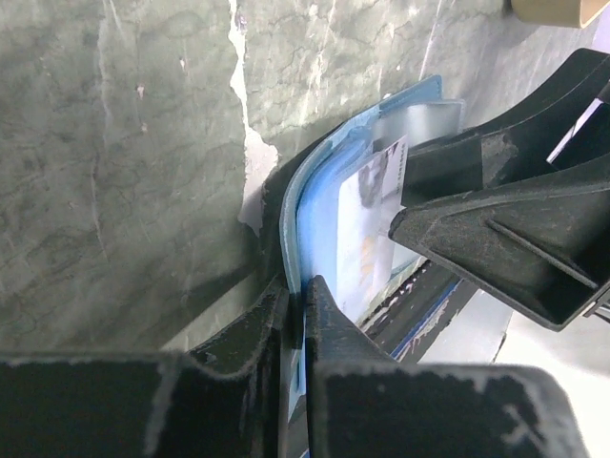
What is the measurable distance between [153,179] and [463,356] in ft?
1.859

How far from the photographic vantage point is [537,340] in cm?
103.8

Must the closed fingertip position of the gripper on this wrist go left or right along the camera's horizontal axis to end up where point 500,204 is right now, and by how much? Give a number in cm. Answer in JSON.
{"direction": "right", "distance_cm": 7.3}

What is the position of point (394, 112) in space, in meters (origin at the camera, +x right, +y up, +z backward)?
(0.041, 0.053, -0.186)

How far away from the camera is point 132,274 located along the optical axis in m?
0.118

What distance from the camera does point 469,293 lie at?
17.36 inches

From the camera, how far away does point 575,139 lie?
0.624 feet

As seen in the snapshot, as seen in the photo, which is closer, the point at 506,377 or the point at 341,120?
the point at 506,377

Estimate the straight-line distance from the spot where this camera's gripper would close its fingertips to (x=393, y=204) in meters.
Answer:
0.065

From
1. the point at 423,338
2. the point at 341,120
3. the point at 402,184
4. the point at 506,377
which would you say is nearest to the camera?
the point at 506,377

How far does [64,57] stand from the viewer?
0.286 ft

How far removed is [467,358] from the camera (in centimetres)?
59.9

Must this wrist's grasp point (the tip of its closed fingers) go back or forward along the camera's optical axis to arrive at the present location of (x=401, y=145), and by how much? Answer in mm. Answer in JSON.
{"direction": "forward", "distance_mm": 28}

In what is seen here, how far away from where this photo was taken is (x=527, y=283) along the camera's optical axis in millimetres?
166

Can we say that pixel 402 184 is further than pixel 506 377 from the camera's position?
Yes

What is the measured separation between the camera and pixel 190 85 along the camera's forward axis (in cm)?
11.1

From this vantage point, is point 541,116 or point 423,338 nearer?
point 541,116

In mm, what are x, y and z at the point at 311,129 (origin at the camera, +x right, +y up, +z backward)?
(3, 37, -155)

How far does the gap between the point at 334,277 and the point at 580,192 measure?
9.5 cm

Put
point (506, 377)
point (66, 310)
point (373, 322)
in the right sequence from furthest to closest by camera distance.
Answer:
point (373, 322) > point (66, 310) > point (506, 377)

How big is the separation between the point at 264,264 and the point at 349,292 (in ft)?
0.150

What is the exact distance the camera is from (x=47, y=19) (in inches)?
3.25

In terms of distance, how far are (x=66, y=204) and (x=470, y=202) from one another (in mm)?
127

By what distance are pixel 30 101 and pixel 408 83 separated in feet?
0.529

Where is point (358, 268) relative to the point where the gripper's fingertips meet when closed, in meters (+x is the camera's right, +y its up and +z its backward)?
(0.025, 0.000, -0.036)

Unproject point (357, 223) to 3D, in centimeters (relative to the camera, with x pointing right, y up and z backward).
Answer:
(2.2, 0.2, -17.1)

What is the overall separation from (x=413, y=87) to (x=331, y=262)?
99mm
